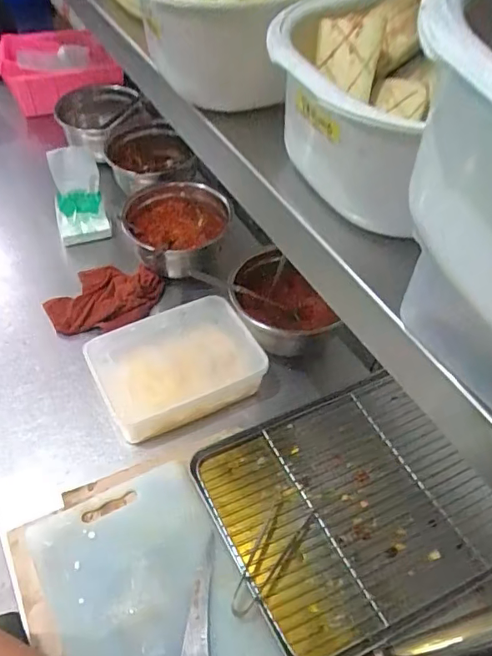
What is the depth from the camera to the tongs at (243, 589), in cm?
63.5
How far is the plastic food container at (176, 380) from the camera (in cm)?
76.7
